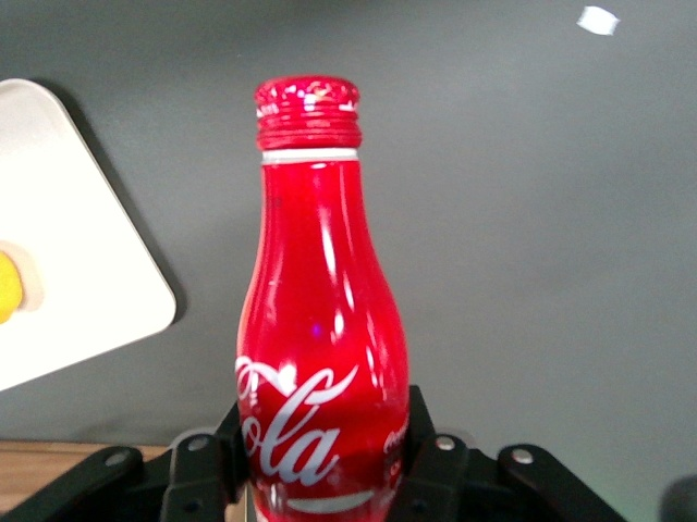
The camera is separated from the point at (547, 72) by 387 mm.
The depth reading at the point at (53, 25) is 357 mm.
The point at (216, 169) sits 402 mm from the camera.
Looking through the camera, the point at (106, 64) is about 368 mm away.
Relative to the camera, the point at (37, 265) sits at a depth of 425 mm.
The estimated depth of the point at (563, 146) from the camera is 410 mm.
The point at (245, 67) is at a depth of 374 mm.
